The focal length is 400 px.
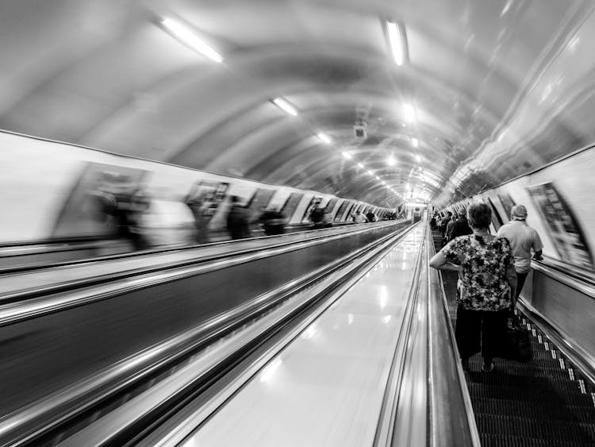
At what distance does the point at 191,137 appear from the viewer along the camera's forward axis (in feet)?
34.7

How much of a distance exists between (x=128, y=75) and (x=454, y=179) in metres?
15.5

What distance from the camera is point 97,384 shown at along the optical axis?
265 cm

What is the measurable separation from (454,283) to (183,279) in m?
8.23

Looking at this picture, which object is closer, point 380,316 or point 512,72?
point 380,316

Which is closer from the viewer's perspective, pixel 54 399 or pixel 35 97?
pixel 54 399

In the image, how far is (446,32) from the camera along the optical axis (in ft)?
19.2

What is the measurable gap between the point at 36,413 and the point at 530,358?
4.29 m

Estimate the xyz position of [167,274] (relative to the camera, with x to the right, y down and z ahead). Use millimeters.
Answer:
(-1265, 495, 3883)

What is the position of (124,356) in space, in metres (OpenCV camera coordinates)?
(-1.39, 1.06, 3.20)

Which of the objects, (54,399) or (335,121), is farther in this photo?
(335,121)

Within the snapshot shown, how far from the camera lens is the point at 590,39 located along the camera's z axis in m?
3.79

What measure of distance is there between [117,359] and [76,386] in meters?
0.53

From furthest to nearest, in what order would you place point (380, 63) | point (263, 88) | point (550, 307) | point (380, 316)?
point (263, 88), point (380, 63), point (550, 307), point (380, 316)

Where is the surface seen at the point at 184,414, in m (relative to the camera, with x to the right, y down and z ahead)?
(-0.70, 1.18, 2.46)

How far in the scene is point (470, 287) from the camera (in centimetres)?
384

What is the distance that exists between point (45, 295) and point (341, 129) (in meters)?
12.7

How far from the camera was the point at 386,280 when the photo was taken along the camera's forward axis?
21.7 feet

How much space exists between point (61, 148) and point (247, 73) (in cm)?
416

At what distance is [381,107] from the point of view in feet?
37.2

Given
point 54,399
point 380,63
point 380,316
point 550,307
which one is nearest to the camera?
point 54,399

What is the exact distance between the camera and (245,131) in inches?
471

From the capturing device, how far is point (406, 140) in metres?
15.5
